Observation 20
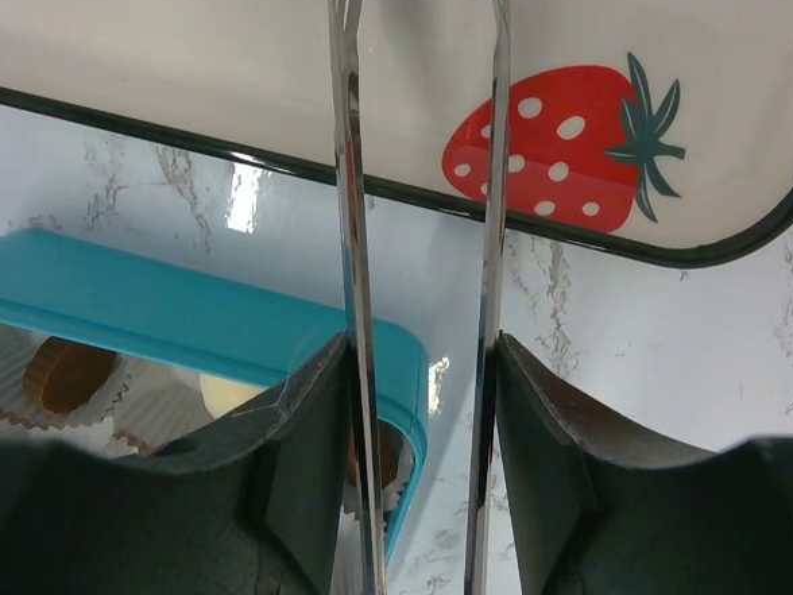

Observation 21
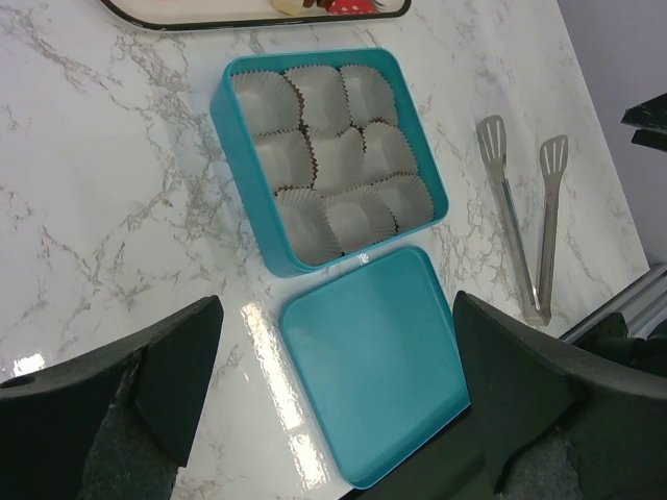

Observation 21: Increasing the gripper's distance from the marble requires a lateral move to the right.
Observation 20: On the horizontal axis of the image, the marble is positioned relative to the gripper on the right.
